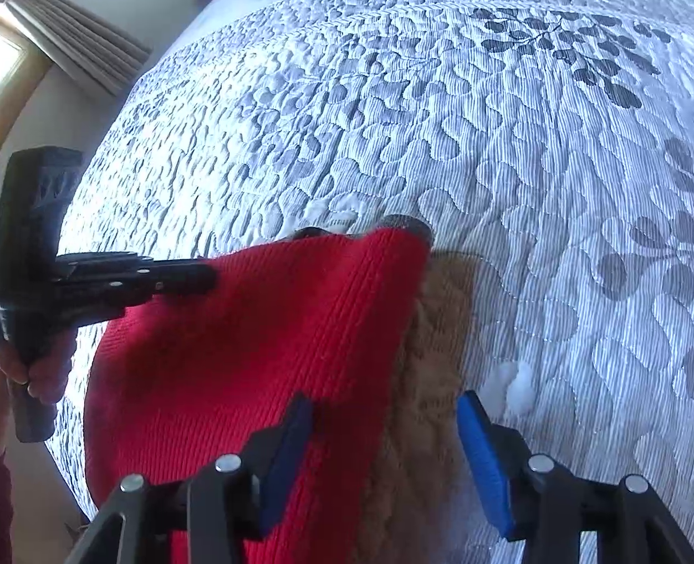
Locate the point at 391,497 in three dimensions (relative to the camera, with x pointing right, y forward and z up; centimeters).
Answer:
(1.9, 13.9, -10.4)

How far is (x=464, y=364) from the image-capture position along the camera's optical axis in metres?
0.147

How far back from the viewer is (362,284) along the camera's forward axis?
0.143m

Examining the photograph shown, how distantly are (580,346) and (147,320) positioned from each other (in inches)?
9.78

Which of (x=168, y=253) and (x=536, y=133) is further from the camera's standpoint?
(x=168, y=253)

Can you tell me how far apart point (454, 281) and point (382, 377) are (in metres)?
0.062

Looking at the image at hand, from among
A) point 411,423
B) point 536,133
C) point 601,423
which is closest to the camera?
point 601,423

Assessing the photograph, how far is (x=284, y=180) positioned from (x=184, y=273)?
10.4cm

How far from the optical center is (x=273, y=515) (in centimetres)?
7.2

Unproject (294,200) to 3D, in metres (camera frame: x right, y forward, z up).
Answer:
(-0.038, 0.233, 0.057)

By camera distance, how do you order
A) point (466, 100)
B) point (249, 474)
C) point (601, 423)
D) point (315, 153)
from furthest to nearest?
point (315, 153)
point (466, 100)
point (601, 423)
point (249, 474)

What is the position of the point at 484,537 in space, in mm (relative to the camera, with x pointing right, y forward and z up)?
(60, 112, -115)

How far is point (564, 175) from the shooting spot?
0.515ft

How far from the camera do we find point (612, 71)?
0.155 m

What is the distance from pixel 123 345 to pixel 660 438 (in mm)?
313

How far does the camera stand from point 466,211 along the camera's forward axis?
176mm

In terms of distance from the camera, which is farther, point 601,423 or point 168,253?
point 168,253

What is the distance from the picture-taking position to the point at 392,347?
0.142 meters

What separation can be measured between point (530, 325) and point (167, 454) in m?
0.195

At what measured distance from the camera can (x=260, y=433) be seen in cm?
9.5

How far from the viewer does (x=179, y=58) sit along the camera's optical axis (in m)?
0.515

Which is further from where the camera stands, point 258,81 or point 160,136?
point 160,136

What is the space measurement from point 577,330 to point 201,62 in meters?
0.604
